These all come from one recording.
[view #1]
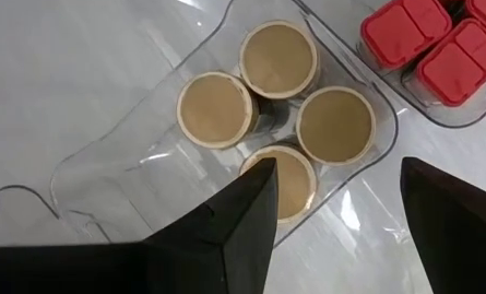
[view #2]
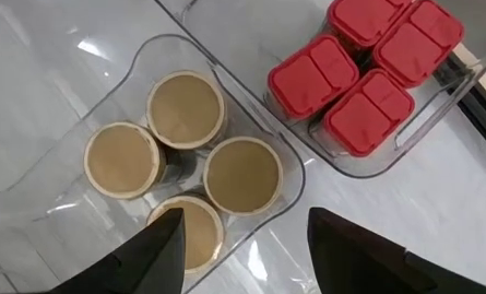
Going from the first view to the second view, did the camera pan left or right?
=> right
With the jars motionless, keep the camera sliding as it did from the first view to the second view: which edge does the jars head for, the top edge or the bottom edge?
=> the bottom edge
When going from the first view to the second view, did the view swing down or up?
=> up
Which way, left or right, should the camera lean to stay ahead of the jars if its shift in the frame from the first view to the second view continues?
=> left
